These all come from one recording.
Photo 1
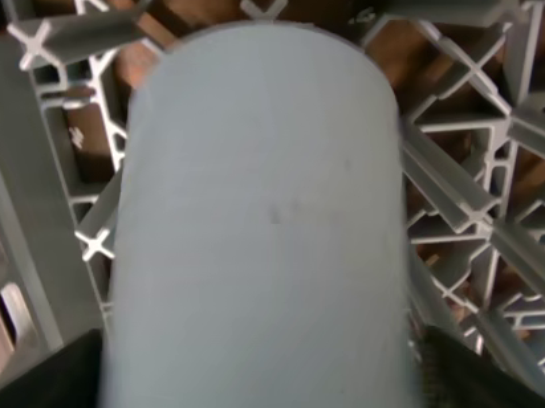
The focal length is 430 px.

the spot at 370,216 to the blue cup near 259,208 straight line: 2.2 cm
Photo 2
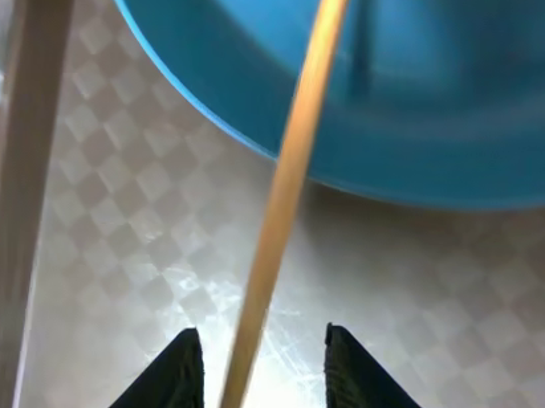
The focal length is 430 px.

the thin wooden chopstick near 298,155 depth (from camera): 9.7 cm
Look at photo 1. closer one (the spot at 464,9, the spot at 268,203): the spot at 268,203
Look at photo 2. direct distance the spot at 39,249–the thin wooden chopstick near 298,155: 13.4 cm
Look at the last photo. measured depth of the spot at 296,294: 16.0 cm
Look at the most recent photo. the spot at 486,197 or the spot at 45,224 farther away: the spot at 45,224
